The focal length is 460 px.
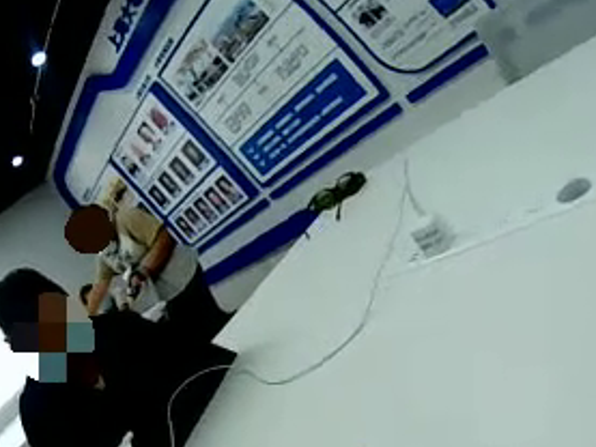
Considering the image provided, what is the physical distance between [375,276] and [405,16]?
180.8cm

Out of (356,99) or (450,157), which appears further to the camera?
(356,99)

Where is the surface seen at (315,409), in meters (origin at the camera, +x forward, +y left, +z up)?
(0.388, -0.020, -0.167)

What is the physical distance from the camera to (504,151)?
0.61m

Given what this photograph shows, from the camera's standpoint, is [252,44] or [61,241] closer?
[252,44]

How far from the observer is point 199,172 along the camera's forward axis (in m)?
3.30

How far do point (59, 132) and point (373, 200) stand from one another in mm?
3896

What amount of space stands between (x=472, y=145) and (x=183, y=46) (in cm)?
236.9

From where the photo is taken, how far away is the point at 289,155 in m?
2.83

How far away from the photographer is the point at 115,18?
2.75m

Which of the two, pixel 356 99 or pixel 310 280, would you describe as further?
pixel 356 99

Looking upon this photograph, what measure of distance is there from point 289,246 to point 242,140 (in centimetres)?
86.0

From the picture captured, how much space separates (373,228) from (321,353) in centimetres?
31.2

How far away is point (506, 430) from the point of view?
22.3cm

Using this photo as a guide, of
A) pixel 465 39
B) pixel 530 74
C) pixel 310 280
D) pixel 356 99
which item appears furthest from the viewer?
pixel 356 99

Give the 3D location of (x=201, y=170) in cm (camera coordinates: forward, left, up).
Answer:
(328.1, 70.0, 39.7)

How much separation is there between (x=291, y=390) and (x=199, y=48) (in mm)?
2578

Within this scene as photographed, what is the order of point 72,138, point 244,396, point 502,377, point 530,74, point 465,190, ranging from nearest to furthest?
1. point 502,377
2. point 244,396
3. point 465,190
4. point 530,74
5. point 72,138

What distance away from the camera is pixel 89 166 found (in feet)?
12.95

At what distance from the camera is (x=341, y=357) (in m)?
0.44

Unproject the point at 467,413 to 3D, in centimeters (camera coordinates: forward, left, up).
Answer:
(25.7, -11.4, -11.4)

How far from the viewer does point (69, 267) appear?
4.38 meters

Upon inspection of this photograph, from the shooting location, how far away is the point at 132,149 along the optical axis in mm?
3492
